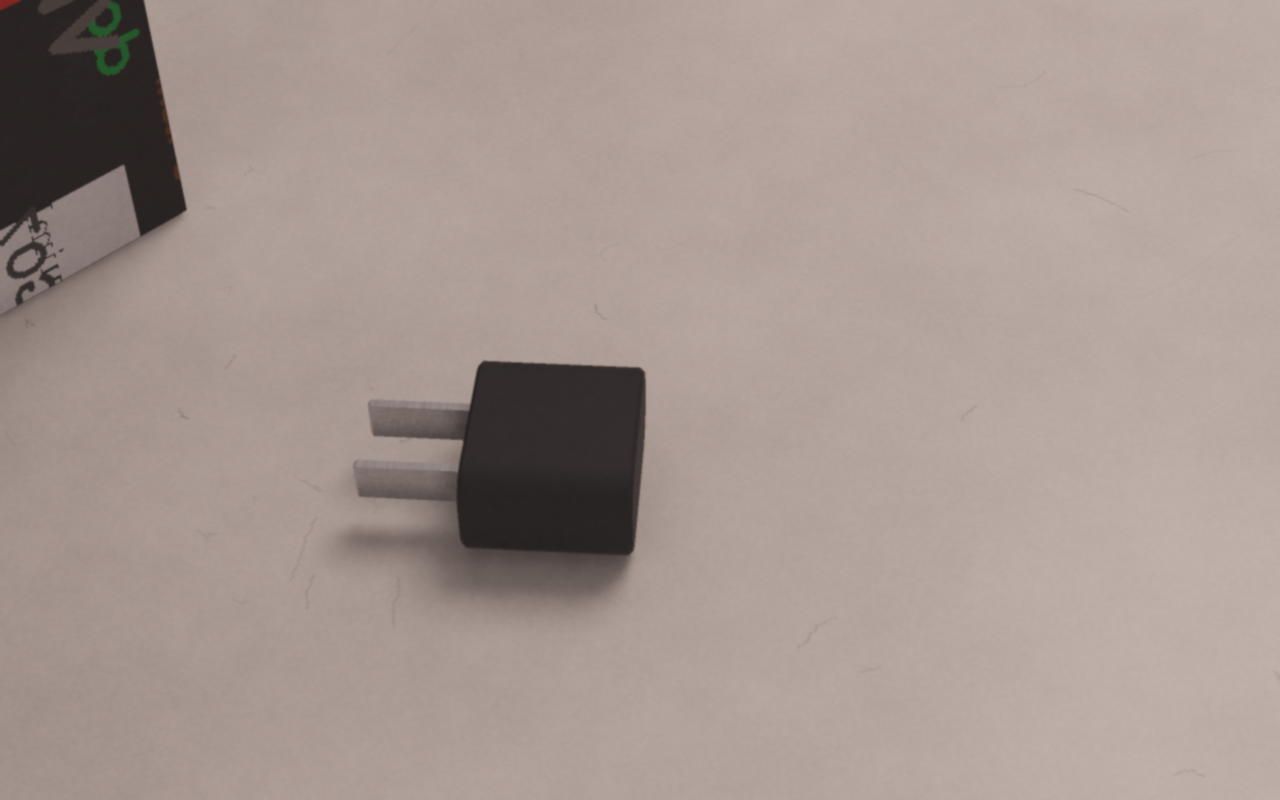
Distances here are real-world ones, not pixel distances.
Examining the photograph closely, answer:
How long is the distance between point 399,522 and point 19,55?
93mm

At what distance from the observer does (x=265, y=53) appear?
1.252ft

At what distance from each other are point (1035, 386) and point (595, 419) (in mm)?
75

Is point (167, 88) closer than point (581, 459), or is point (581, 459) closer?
point (581, 459)

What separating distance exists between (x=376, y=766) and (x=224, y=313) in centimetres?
9.7

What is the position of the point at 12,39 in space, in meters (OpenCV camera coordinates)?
(-0.096, -0.055, 0.300)

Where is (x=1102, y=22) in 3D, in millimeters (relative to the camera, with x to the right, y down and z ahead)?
(91, -74, 388)

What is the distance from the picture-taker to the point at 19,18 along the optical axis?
11.79 inches

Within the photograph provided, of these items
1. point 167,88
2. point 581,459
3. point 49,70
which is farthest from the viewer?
point 167,88

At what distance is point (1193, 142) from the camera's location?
1.179ft

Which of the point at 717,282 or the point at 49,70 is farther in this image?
the point at 717,282

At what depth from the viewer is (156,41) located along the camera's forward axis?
0.385 m

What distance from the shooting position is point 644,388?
295mm

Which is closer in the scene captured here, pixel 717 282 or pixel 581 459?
pixel 581 459

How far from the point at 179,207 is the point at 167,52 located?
5.3 centimetres

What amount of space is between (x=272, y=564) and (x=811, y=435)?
84 millimetres

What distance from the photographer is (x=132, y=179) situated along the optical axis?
33.2 cm

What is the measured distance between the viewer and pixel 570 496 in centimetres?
27.6

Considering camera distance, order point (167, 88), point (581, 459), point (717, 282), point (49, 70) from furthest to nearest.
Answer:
point (167, 88) > point (717, 282) > point (49, 70) > point (581, 459)

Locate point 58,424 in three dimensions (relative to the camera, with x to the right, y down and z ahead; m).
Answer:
(-0.091, 0.004, 0.307)

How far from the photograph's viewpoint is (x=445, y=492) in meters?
0.287

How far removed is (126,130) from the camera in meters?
0.326

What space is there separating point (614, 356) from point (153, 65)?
0.090 metres
